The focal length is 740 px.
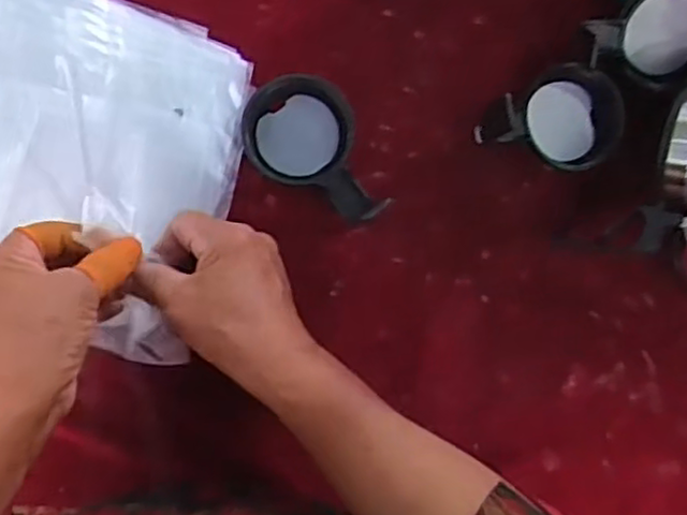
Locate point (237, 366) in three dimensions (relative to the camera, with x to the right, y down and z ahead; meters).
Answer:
(-0.056, 0.058, 0.390)

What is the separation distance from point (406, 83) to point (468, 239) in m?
0.116

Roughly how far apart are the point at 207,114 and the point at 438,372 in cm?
23.5

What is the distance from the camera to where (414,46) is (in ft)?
1.651

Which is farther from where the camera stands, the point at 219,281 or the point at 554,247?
the point at 554,247

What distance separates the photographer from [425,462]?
0.375 metres

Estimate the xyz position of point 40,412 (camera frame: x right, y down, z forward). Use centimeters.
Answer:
(-14.7, 7.5, 35.8)

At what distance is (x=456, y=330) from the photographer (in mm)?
512

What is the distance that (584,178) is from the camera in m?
0.513

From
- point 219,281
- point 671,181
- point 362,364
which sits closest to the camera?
point 219,281

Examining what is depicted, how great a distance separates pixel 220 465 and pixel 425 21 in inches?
13.37

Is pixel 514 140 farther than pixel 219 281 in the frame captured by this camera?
Yes

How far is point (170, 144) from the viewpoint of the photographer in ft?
1.575

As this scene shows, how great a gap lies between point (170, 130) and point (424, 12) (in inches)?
7.44

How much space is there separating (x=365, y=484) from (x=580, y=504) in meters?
0.218

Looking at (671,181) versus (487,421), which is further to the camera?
(487,421)

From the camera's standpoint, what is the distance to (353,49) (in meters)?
0.503

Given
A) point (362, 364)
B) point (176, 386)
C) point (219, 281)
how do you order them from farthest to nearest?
point (176, 386), point (362, 364), point (219, 281)

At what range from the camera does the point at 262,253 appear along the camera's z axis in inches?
16.36

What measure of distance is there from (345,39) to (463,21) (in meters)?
0.082

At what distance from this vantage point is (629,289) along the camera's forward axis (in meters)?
0.523

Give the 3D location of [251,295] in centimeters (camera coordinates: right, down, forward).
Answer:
(-5.0, 2.1, 39.9)

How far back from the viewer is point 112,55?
473mm
